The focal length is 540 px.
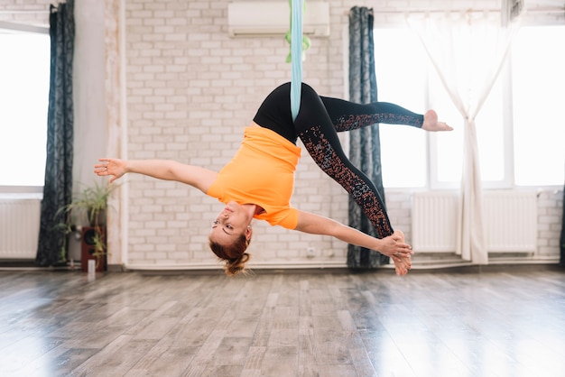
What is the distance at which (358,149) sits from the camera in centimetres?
591

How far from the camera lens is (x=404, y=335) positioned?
319 centimetres

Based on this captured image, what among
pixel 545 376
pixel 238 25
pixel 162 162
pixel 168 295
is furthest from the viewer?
pixel 238 25

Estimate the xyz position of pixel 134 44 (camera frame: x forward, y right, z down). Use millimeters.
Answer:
(6172, -1699, -1647)

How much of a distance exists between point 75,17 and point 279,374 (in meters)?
5.37

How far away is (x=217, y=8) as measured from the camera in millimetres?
6137

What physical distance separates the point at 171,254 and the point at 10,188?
213 cm

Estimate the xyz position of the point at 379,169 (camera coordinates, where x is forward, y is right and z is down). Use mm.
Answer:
(5926, 1066, -213)

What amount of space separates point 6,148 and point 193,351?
470cm

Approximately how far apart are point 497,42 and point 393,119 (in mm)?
3500

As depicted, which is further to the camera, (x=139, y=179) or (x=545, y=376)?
(x=139, y=179)

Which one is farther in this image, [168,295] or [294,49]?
[168,295]

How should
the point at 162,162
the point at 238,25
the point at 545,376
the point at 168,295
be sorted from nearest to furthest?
the point at 545,376, the point at 162,162, the point at 168,295, the point at 238,25

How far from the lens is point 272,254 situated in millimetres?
6070

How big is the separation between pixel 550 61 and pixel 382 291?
11.7ft

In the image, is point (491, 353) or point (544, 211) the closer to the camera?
point (491, 353)

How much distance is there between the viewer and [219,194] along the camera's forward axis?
109 inches

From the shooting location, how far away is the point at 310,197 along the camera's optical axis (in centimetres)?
609

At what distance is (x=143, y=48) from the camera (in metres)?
6.17

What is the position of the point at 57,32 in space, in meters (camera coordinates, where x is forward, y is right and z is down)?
(6.20, -2.59, -1.80)

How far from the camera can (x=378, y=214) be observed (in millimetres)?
2820

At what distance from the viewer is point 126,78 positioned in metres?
6.18

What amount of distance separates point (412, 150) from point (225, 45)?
2.45 metres
